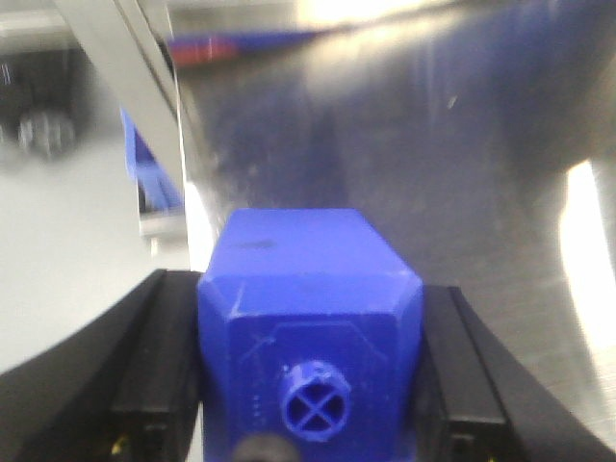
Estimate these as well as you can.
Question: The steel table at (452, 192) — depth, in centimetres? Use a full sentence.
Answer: The distance from the camera to the steel table at (452, 192) is 39.7 centimetres.

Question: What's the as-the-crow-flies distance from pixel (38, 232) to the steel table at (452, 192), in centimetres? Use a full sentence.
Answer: The steel table at (452, 192) lies at a distance from pixel (38, 232) of about 129.4 centimetres.

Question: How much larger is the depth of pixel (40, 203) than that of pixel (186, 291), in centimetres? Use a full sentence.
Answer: Subtracting the depth of pixel (186, 291) from that of pixel (40, 203) gives 128.8 centimetres.

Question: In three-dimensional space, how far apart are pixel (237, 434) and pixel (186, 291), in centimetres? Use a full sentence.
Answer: The vector from pixel (237, 434) to pixel (186, 291) has a length of 3.0 centimetres.

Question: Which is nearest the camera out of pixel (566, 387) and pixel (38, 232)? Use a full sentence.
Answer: Measured from the camera, the closer of pixel (566, 387) and pixel (38, 232) is pixel (566, 387).

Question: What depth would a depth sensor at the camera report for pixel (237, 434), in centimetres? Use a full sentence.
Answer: The range from the camera to pixel (237, 434) is 8.7 centimetres.

